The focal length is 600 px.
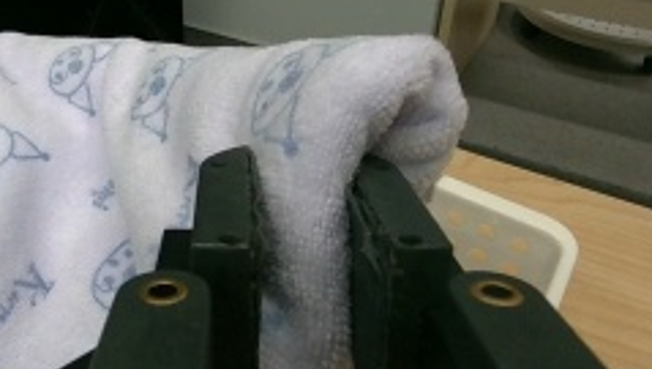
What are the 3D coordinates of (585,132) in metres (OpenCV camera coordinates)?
(0.614, -0.127, 1.518)

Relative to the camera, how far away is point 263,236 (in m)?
0.099

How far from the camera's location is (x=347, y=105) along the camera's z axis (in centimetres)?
9.8

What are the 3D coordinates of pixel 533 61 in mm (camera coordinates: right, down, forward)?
(580, -351, 1768)

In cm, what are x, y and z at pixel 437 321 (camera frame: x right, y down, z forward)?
(1.4, 1.7, 7.7)

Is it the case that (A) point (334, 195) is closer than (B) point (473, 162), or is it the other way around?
(A) point (334, 195)

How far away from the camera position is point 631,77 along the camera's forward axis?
67.90 inches

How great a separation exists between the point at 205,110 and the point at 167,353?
0.086 m

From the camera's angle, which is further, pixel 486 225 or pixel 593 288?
pixel 593 288

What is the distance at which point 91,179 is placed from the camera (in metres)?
0.156

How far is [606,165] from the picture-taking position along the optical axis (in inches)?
56.12

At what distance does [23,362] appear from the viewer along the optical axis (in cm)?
12.0

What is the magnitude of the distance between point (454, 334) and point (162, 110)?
109mm

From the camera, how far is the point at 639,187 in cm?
137.8

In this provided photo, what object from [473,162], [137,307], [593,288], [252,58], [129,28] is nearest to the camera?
[137,307]

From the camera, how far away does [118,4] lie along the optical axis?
1.290 m

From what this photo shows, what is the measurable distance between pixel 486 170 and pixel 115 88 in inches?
12.65

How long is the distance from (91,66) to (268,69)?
7.8 cm

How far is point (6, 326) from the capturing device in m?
0.124

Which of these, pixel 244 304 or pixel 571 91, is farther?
pixel 571 91

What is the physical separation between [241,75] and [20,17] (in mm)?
1168

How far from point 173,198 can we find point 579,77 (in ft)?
5.754

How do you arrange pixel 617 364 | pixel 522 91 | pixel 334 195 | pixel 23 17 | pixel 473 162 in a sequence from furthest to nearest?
pixel 522 91 → pixel 23 17 → pixel 473 162 → pixel 617 364 → pixel 334 195
